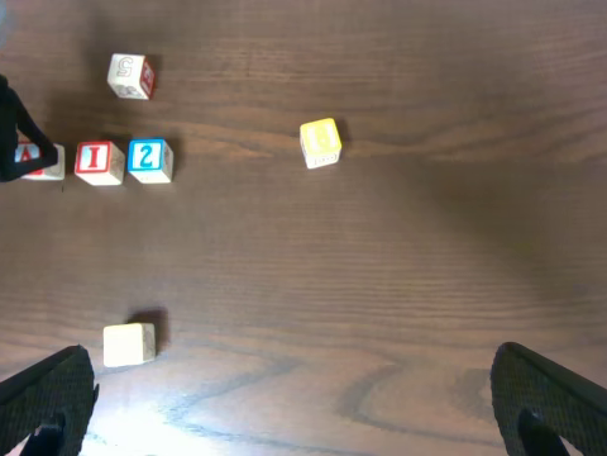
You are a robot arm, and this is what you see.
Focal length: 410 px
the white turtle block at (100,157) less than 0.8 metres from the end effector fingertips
yes
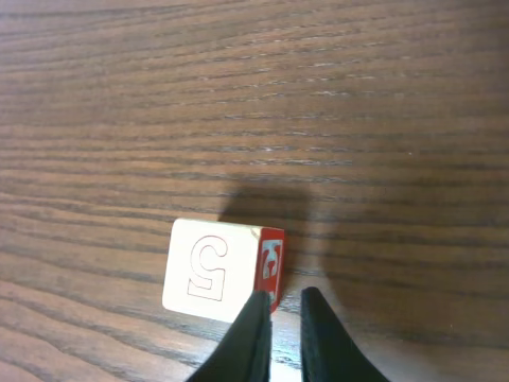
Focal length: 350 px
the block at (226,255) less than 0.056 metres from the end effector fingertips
yes
